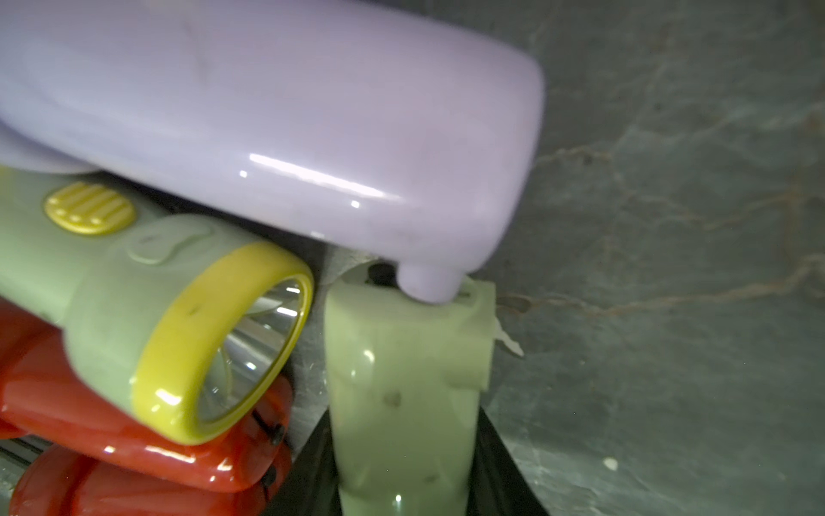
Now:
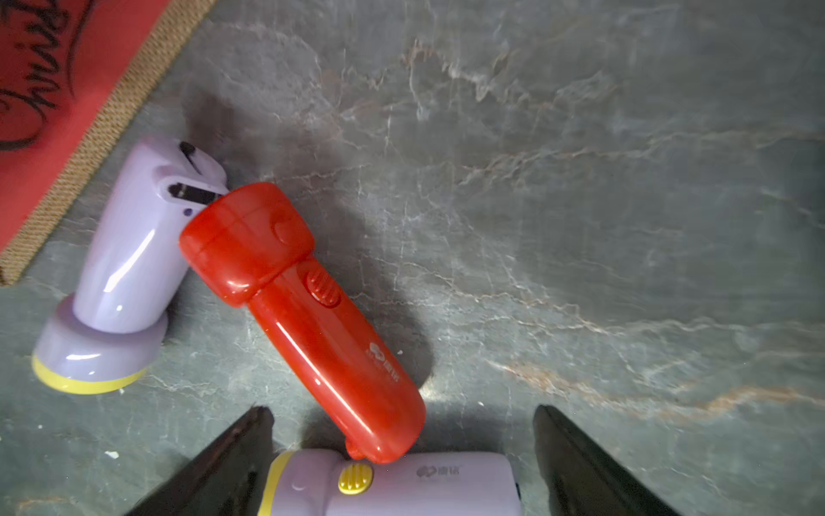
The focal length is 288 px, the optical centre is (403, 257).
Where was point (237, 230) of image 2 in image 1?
out of view
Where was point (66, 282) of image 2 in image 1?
out of view
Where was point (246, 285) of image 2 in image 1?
out of view
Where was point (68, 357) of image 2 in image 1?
out of view
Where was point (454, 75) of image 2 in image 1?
out of view
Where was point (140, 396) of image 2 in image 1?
out of view
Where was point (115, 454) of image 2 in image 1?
out of view
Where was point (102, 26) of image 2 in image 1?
out of view
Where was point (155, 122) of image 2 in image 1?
out of view
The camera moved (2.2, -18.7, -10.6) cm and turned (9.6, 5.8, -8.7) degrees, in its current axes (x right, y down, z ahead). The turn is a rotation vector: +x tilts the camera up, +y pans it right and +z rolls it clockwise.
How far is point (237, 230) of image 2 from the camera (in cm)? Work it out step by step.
Same point in image 1: out of view, so can't triangulate
Depth by eye ≈ 10.6 cm
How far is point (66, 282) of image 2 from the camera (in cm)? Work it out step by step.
Same point in image 1: out of view, so can't triangulate
Depth by eye ≈ 18.1 cm
